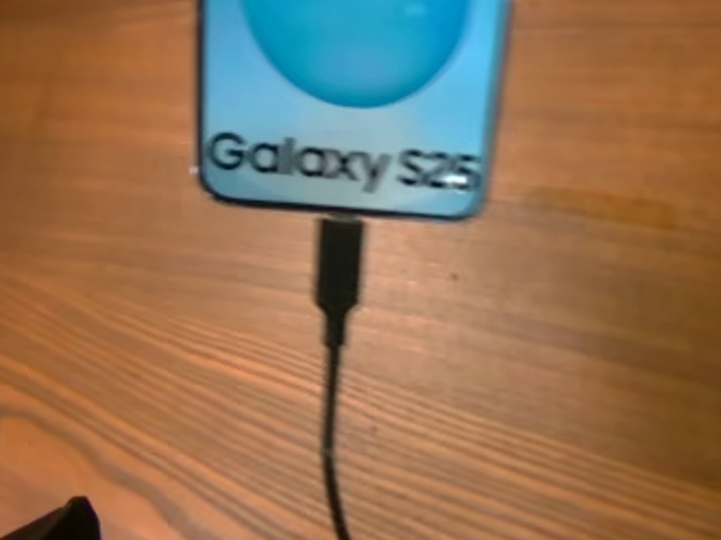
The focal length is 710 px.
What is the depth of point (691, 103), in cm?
38.3
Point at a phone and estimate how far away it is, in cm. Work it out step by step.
Pixel: (351, 20)
Endpoints: (199, 40), (502, 60)
Span in pixels = √((502 - 199)² + (60 - 40)²) = 304 px
True span ≈ 6.8 cm
Distance = focal length · true span / span in pixels = 710 · 6.8 / 304 = 15.9 cm
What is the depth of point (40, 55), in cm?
64.4
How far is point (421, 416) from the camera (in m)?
0.409
